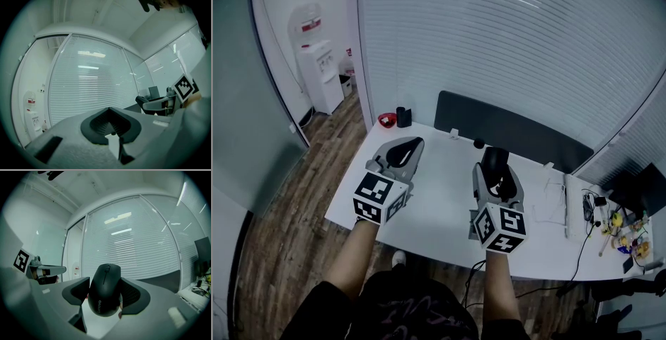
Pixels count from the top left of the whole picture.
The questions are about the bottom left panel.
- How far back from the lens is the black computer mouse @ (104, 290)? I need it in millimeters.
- Somewhere near 83 mm.
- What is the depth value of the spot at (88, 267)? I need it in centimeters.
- Depth: 63.8 cm.
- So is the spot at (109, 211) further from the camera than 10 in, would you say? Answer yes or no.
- yes
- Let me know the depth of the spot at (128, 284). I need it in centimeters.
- Roughly 7.8 cm.
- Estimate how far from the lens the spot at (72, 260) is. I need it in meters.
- It's roughly 1.659 m from the lens.
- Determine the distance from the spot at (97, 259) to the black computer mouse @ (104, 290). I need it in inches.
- ~20.5 in
